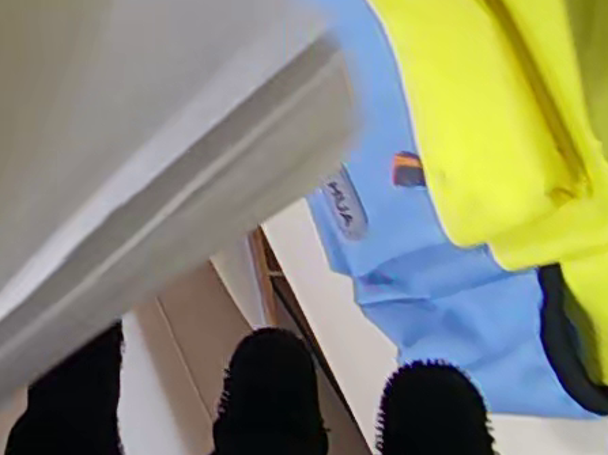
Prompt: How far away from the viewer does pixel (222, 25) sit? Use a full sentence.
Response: Pixel (222, 25) is at a depth of 128 mm.

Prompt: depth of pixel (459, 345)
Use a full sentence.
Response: In this image, the depth of pixel (459, 345) is roughly 376 mm.

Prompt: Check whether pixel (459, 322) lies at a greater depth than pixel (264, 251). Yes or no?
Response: no

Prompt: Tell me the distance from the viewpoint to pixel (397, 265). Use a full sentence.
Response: The distance between the lens and pixel (397, 265) is 400 mm.

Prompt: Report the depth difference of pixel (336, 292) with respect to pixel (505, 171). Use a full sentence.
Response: Seen from the camera, pixel (336, 292) lies further off than pixel (505, 171) by about 275 mm.

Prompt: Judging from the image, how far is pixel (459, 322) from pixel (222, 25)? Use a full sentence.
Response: The Euclidean distance from pixel (459, 322) to pixel (222, 25) measures 270 mm.

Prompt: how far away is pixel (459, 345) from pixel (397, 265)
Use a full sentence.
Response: Pixel (397, 265) and pixel (459, 345) are 48 mm apart.

